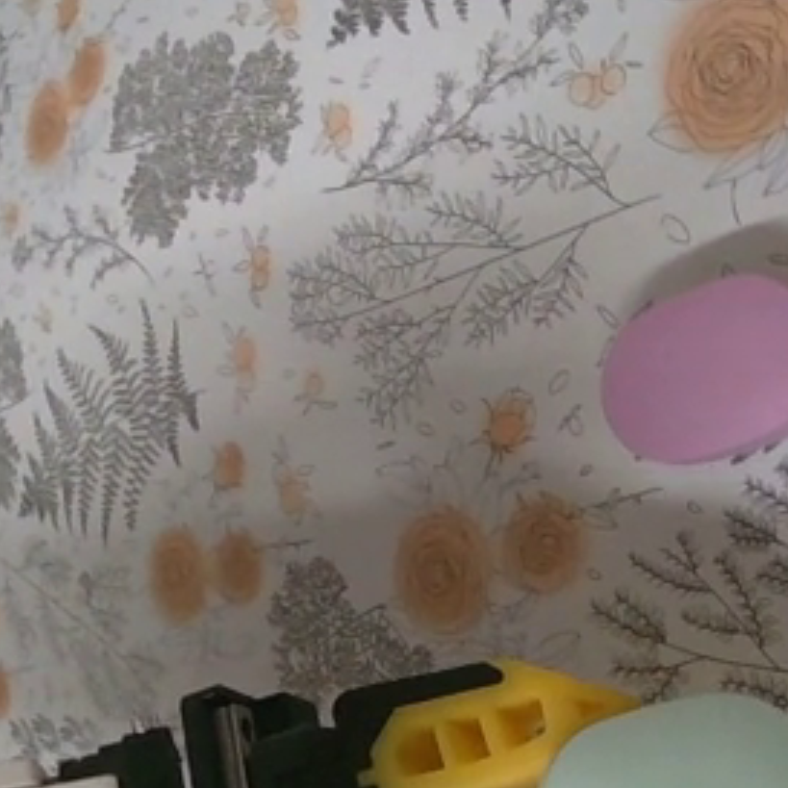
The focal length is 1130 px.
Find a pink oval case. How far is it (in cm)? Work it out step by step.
Location: (728, 365)
Edge pixels: (696, 289), (749, 448)
Span in the image = √((749 - 696)² + (448 - 289)²) = 168 px
Physical span ≈ 4.0 cm
Distance from the camera = focal length × physical span / span in the image = 1130 × 4.0 / 168 = 26.9 cm
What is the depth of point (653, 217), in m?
0.311
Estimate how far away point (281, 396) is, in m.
0.422
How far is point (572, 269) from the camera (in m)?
0.330
